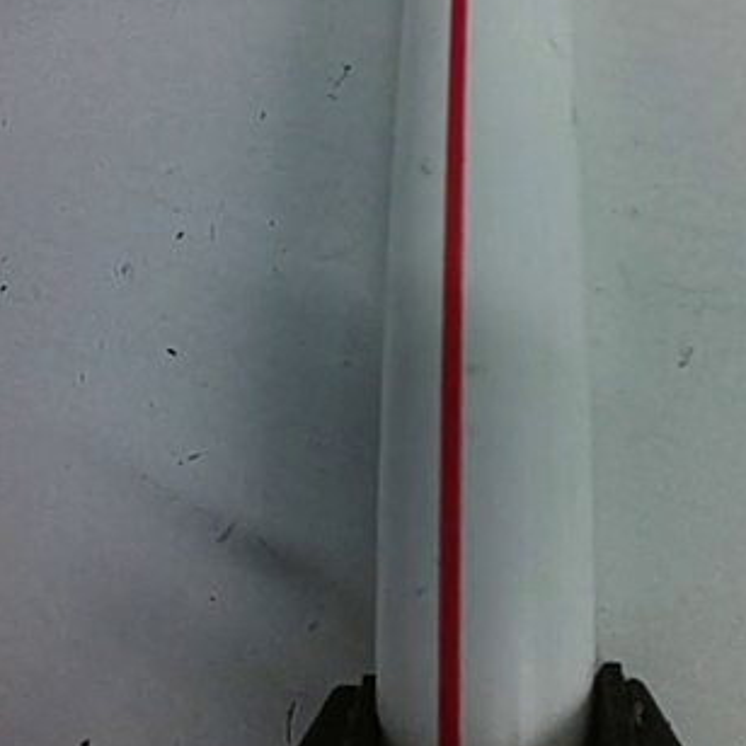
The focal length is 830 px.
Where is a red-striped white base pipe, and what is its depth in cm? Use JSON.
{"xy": [483, 473], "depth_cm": 9.7}
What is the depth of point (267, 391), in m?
0.124
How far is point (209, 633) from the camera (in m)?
0.113
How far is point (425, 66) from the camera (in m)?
0.123
